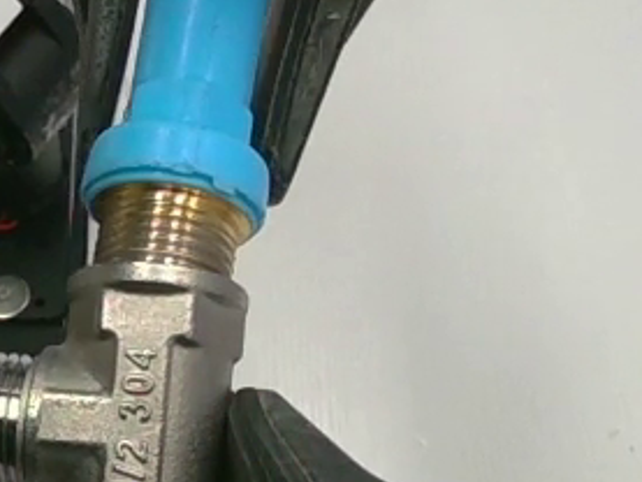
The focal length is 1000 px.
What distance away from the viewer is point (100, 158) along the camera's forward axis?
0.471 ft

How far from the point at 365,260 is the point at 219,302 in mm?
484

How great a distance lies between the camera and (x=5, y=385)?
0.131 m

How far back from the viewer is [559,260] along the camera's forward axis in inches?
25.23

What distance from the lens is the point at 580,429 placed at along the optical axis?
0.587m

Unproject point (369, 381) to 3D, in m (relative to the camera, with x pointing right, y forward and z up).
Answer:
(0.025, 0.583, -0.080)

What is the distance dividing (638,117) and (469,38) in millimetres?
120

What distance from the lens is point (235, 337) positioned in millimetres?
143

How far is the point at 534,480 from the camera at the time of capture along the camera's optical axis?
0.566 m

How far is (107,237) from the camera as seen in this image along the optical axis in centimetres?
14.1

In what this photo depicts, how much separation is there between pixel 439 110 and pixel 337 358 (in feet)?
0.641

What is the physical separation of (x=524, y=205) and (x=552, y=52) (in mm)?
128

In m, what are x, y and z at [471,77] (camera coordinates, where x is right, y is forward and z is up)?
(0.095, 0.707, 0.109)

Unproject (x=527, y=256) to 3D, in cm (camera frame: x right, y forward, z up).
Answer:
(11.9, 64.0, -1.0)

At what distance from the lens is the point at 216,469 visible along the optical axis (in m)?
0.133

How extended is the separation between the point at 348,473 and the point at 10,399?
0.053 meters

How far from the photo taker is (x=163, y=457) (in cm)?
12.7
